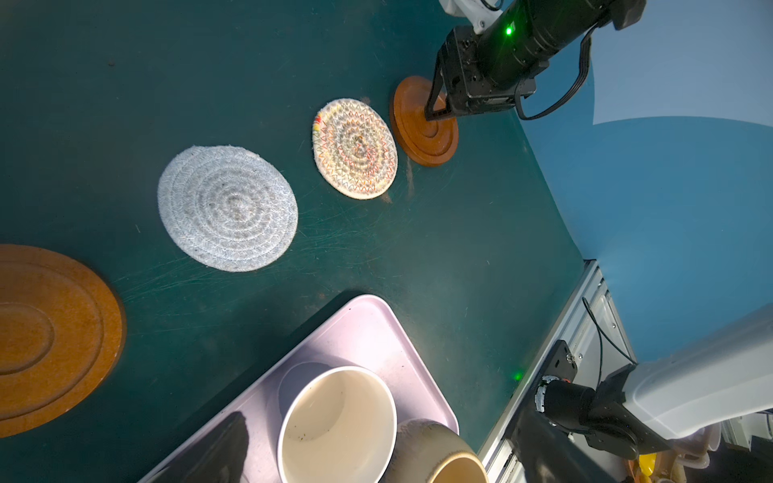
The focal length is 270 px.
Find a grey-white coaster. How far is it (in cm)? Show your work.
Pixel: (226, 198)
Endpoints: (227, 146), (227, 271)
Apparent size = 271 - 146 = 125 px
Actual size: about 10.3 cm
Distance = focal length * actual size / apparent size = 270 * 10.3 / 125 = 22.2 cm
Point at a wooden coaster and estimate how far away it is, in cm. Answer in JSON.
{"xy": [428, 139], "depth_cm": 35.1}
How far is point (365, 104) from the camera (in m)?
0.313
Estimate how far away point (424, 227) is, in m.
0.347
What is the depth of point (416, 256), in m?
0.336
